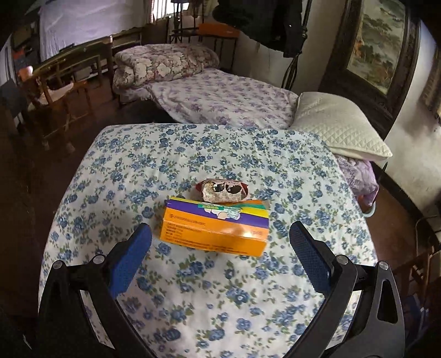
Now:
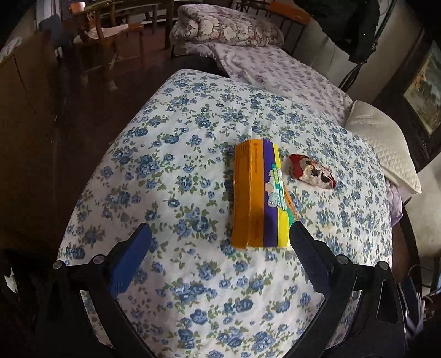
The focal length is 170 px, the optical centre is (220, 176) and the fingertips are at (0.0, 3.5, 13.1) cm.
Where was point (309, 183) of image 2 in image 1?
[220, 201]
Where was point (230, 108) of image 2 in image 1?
[140, 155]
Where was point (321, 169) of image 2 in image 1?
[224, 182]
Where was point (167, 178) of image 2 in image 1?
[92, 233]
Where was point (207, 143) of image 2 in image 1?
[119, 196]
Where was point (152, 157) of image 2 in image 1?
[81, 218]
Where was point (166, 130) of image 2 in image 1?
[89, 192]
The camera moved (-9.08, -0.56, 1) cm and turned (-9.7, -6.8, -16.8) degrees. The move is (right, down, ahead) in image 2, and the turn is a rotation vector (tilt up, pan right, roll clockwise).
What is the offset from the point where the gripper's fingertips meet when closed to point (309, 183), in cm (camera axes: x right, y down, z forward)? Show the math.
Same point in image 1: (220, 201)
Lens distortion: too large to triangulate
Depth by eye ~ 18.7 cm
Right of the camera ~ 10.9 cm
Down from the camera ~ 0.8 cm
From the fingertips = (right, down, depth) - fingertips = (10.9, 0.8, 18.7) - (0.0, 3.5, 13.1) = (10.9, -2.7, 5.6) cm
Between the fingers? no
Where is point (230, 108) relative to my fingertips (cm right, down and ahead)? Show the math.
Same point in image 1: (140, 155)
Lens distortion: too large to triangulate
Depth by eye ~ 23.5 cm
Right of the camera ~ 1.4 cm
Down from the camera ~ -9.9 cm
From the fingertips = (right, down, depth) - fingertips = (1.4, -9.9, 23.5) - (0.0, 3.5, 13.1) = (1.4, -13.4, 10.4) cm
Between the fingers? no
